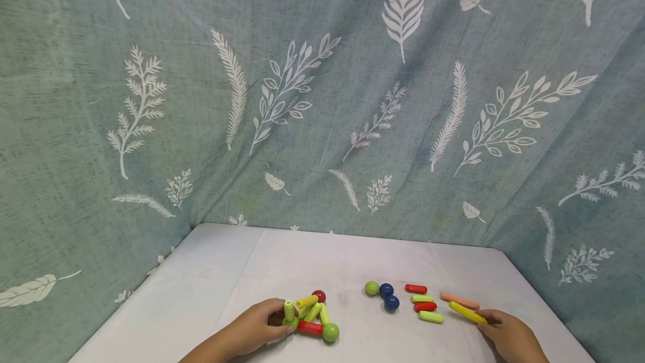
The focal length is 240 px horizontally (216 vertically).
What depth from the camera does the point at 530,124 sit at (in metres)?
0.635

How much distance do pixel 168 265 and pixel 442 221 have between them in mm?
801

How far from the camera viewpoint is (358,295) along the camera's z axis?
23.47 inches

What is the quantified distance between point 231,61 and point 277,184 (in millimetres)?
375

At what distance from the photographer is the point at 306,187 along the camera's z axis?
0.733 metres

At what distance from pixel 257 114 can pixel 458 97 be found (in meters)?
0.530

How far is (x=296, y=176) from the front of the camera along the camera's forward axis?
72.9 cm

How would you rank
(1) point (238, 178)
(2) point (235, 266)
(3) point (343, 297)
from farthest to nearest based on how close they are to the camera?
1. (1) point (238, 178)
2. (2) point (235, 266)
3. (3) point (343, 297)

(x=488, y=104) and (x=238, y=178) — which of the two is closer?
(x=488, y=104)

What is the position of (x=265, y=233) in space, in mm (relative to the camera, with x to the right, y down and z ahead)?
(-224, 190, 792)

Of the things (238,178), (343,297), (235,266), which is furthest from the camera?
(238,178)

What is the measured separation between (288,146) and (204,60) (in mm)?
294

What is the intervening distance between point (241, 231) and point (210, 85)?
486 mm

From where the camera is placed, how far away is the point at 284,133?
68.6 cm

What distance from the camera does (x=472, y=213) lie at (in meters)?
0.768

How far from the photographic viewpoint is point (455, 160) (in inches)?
27.59

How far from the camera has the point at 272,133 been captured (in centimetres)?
68.8

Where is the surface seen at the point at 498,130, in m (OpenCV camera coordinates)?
(0.446, -0.150, 0.664)

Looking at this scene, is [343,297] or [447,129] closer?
[343,297]

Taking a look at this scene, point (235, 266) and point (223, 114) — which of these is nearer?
point (223, 114)

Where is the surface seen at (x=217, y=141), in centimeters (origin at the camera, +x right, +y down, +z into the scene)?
(-29.7, -10.9, 61.8)

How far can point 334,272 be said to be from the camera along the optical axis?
0.662 metres

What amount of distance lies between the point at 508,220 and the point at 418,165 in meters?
0.335
